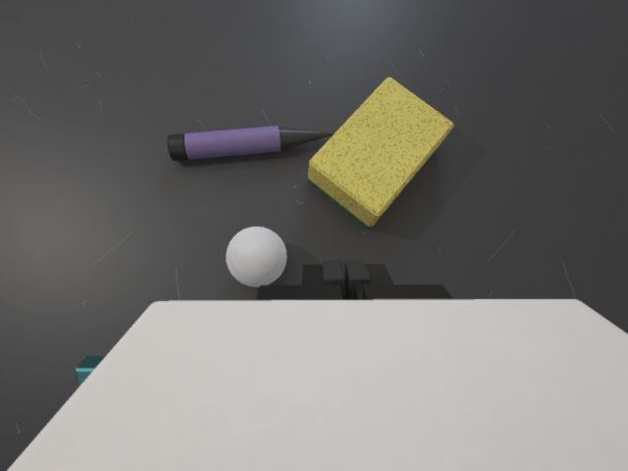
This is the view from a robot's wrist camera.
Input: How much distance separates the camera from the ball near (256,256)? Report lengths in centimeters. Roughly is fine.
Output: Roughly 25 cm from the viewpoint.
Input: Find the depth of point (497,163). Report lengths in centimeters. Roughly is fine.
Output: Around 32 cm.
Input: Is point (586,227) less than 10 cm from the camera?
Output: no
Input: The marker near (238,141) is how far from the camera? Report lengths in centimeters. Roughly is fine.
Output: Looks like 29 cm.
Input: Out of point (488,28) and the sponge near (378,152), which is closer in?
Output: The sponge near (378,152) is nearer the lens.
Input: Where along the depth axis is point (291,226), counting from the camera? Report lengths in centimeters. Roughly is fine.
Output: It's 29 cm away.
